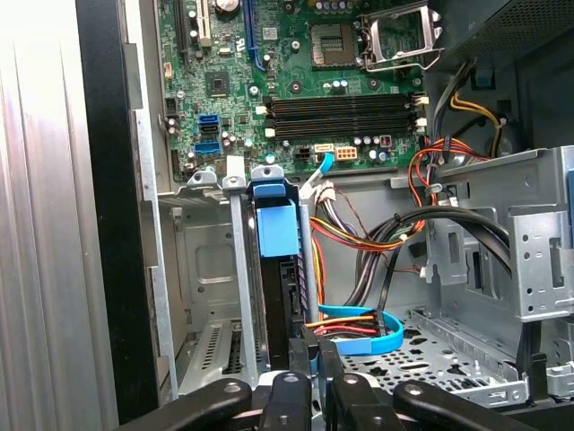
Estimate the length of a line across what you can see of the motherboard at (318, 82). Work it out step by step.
Actual size ≈ 24.9 cm
Opposite edges: (165, 91), (421, 77)
Size in the image = √((421 − 165)² + (91 − 77)²) = 256 px
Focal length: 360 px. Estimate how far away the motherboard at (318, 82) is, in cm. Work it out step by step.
Distance = focal length × actual size / size in the image = 360 × 24.9 / 256 = 35.0 cm
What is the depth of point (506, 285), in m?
0.263
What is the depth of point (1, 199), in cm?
33.0
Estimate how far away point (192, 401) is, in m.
0.098
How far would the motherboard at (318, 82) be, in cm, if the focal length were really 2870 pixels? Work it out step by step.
Distance = focal length × actual size / size in the image = 2870 × 24.9 / 256 = 279.2 cm
